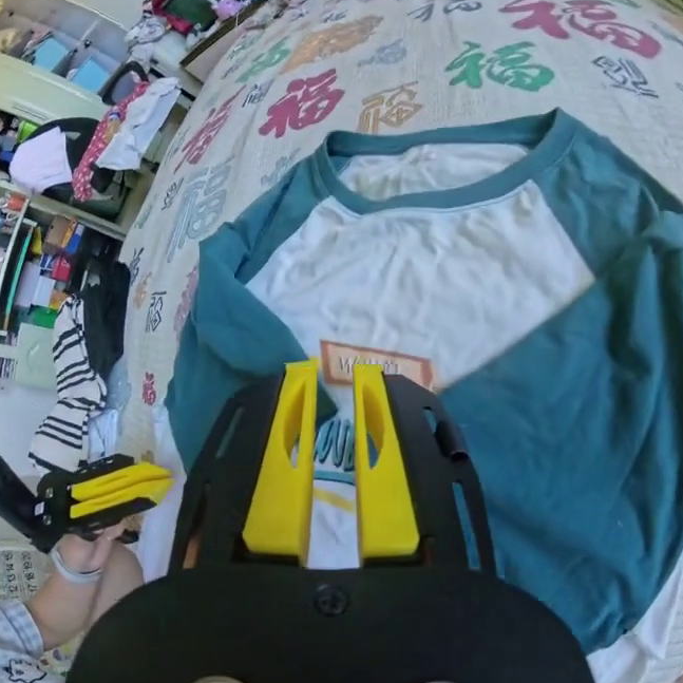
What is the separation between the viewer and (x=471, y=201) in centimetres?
17.4

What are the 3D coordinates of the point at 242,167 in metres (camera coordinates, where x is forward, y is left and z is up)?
(0.335, 0.124, 0.224)

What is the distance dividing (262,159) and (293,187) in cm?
10.9

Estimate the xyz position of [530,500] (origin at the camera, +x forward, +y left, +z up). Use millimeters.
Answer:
(122, -100, -80)

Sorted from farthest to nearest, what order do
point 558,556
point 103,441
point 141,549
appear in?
point 103,441 > point 141,549 > point 558,556

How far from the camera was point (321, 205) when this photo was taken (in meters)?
0.240

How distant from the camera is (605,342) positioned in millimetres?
119

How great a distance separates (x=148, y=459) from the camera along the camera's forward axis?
32.7 cm

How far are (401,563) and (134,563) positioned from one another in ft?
1.723

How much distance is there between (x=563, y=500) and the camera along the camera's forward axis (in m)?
0.113

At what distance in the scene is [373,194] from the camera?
21.7cm

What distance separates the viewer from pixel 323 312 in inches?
8.56

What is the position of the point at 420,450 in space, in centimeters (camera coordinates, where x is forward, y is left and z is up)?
(7.7, -2.2, -3.0)

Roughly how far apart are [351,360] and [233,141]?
386mm

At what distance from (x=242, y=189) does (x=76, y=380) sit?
0.424 metres

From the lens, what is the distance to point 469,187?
17.4 cm

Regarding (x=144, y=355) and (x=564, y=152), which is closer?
(x=564, y=152)

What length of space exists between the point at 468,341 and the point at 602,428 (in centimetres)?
8.8

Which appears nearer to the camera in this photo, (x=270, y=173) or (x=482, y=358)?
(x=482, y=358)

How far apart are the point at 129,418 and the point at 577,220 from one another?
55.1 cm

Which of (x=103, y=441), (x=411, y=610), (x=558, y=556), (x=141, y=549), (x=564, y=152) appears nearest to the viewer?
(x=411, y=610)

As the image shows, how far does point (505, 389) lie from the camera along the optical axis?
0.143 metres

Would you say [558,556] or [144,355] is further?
[144,355]
